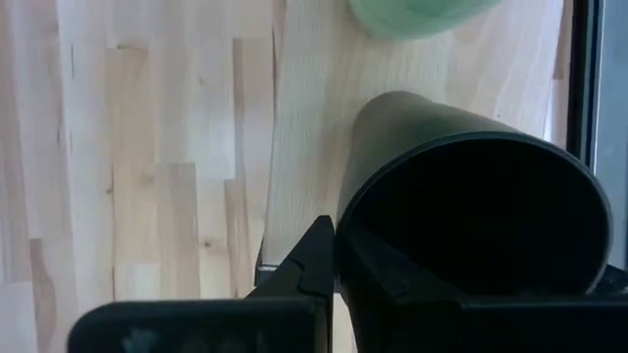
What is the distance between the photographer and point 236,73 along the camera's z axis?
0.351 metres

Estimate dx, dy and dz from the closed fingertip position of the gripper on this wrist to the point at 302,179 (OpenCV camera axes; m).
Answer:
(-0.017, -0.016, 0.109)

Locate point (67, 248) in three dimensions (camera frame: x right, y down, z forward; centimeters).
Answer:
(-26.9, 7.9, 34.7)

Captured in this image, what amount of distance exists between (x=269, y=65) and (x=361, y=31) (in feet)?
0.532

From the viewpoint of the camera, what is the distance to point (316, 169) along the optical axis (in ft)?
0.718

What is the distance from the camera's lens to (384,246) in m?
0.082

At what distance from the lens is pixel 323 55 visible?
214 millimetres

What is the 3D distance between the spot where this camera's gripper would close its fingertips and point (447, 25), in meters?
0.116

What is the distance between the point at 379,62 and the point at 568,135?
326mm

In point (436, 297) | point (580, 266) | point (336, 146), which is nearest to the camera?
point (436, 297)

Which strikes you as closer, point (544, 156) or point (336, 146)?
point (544, 156)

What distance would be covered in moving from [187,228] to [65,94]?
191 mm

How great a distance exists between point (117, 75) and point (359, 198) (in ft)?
1.148

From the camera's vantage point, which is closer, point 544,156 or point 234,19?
point 544,156

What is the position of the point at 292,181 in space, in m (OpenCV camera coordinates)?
(-0.014, 0.003, 0.218)

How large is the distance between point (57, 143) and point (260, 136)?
215mm

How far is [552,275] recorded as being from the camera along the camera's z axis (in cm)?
10.1

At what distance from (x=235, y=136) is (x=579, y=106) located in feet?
1.352

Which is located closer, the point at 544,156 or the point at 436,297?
the point at 436,297

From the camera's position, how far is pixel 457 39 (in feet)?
0.728

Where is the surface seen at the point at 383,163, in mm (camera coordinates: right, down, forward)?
(21, -4, 94)

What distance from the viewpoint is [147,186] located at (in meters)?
0.350

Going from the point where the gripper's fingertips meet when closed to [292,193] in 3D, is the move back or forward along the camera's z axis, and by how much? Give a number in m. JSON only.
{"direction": "forward", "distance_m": 0.109}

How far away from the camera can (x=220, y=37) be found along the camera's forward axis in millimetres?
346

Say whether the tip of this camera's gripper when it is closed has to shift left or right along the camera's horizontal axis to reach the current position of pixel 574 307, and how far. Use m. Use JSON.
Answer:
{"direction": "right", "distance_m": 0.019}

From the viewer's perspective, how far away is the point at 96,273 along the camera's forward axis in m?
0.352

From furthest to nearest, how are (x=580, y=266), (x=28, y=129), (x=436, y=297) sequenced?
1. (x=28, y=129)
2. (x=580, y=266)
3. (x=436, y=297)
